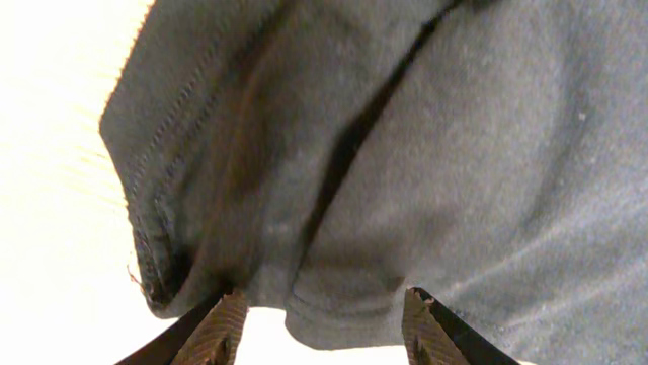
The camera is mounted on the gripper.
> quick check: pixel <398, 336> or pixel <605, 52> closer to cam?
Pixel <605, 52>.
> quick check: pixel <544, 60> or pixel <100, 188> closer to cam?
Pixel <544, 60>.
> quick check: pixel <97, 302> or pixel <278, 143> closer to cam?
Pixel <278, 143>.
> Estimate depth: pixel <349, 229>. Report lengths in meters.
Approx. 0.101 m.
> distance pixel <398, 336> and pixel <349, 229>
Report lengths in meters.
Approx. 0.052 m.
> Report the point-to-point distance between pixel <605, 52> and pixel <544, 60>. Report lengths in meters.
Approx. 0.017 m.
